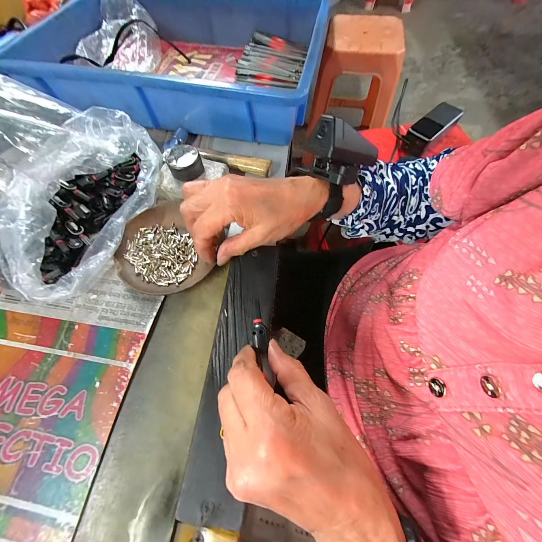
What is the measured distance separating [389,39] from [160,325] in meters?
1.176

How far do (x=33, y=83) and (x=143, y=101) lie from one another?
0.486 ft

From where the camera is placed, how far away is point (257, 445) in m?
0.113

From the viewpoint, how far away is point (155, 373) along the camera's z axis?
210mm

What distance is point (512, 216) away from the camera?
0.156 m

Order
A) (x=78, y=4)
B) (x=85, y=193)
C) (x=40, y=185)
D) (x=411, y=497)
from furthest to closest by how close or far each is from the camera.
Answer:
(x=78, y=4)
(x=85, y=193)
(x=40, y=185)
(x=411, y=497)

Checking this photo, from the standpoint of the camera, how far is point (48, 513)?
0.170m

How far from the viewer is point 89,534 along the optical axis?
165 millimetres

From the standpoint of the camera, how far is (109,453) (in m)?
0.186

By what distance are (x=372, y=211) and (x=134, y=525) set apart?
338 millimetres

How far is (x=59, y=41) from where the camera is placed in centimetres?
36.9

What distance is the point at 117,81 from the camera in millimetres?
292

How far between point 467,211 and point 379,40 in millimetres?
983

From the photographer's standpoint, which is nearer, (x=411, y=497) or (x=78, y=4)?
(x=411, y=497)

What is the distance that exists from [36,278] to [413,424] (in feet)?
1.155

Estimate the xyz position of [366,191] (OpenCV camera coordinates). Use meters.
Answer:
(0.099, -0.083, 0.241)

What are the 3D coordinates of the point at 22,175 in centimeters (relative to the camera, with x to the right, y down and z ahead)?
(-25.3, -9.7, 23.6)

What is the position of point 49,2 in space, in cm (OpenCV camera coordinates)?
(-42.2, -51.2, 44.2)

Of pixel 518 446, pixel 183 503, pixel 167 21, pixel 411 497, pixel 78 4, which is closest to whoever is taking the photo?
pixel 518 446

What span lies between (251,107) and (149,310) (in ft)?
0.862

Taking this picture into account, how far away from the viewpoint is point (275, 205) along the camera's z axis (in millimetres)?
195

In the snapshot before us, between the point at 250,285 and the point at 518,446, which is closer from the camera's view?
the point at 518,446

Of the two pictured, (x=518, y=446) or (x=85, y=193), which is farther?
(x=85, y=193)
